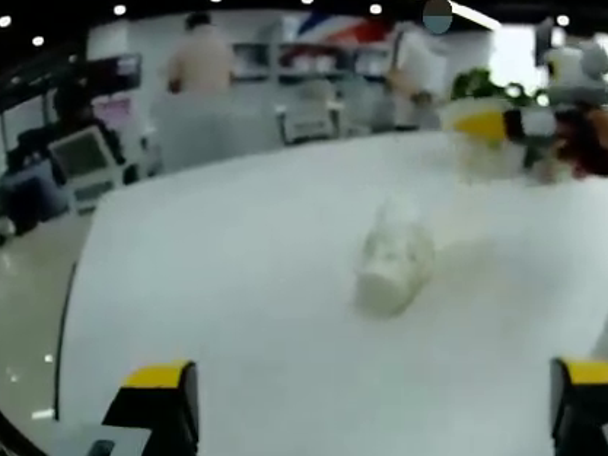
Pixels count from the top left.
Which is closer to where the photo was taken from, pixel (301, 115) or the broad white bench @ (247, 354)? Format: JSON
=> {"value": "broad white bench @ (247, 354)"}
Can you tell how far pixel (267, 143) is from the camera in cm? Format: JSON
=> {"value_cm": 112.2}
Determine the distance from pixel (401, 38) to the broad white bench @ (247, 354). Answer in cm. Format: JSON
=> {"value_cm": 173.1}
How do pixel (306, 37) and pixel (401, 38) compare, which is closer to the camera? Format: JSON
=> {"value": "pixel (401, 38)"}
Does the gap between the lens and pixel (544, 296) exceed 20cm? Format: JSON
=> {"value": true}
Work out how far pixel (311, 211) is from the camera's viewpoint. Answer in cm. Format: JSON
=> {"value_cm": 58.3}
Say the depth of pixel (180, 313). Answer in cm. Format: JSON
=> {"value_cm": 34.3}
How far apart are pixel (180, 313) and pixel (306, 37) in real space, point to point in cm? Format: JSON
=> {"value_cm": 576.2}
